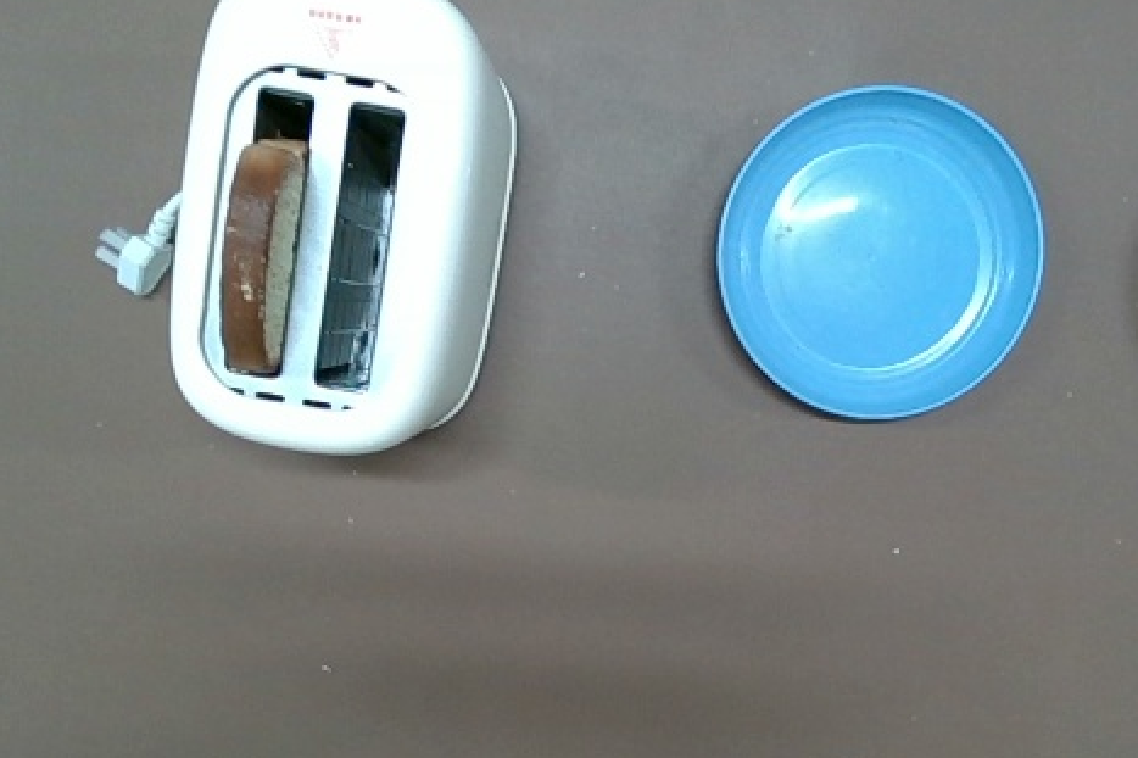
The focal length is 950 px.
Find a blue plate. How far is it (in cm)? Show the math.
Pixel: (883, 227)
Endpoints: (880, 88), (880, 417)
Apparent size = 417 - 88 = 329 px
Real size ≈ 19.8 cm
Depth = focal length · real size / apparent size = 950 · 19.8 / 329 = 57.2 cm
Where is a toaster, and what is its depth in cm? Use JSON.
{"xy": [347, 79], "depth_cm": 42.5}
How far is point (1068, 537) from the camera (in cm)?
61.8
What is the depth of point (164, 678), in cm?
62.2
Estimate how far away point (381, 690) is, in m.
0.625
